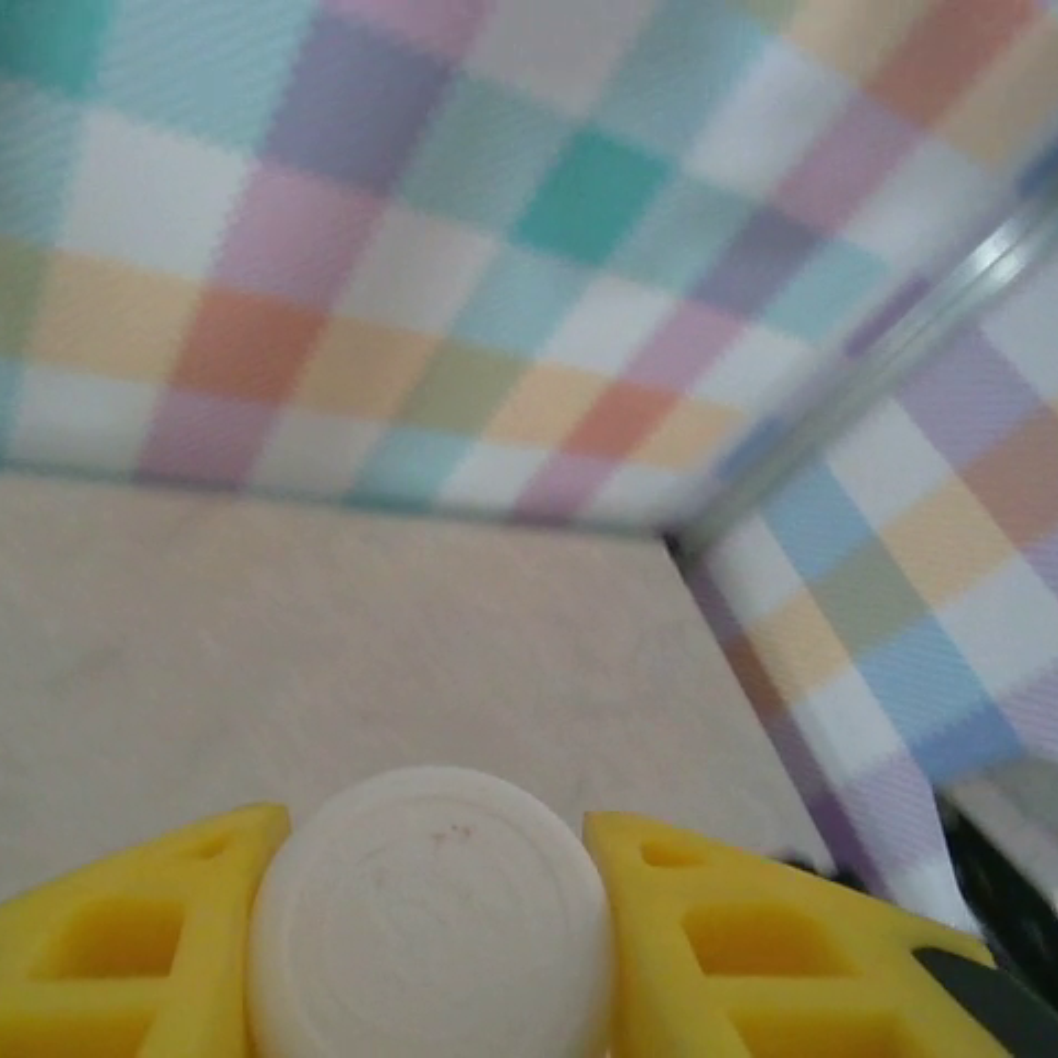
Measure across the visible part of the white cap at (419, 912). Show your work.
Physical size ≈ 2.9 cm
Edge pixels: (254, 912), (607, 912)
Size in pixels = 607 - 254 = 353 px
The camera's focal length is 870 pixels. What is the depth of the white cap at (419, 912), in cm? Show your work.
Depth = focal length × physical size / size in pixels = 870 × 2.9 / 353 = 7.1 cm
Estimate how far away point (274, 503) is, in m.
0.68
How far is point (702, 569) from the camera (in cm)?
95.9
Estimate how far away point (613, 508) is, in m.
0.89
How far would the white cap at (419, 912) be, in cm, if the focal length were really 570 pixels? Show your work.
Depth = focal length × physical size / size in pixels = 570 × 2.9 / 353 = 4.7 cm
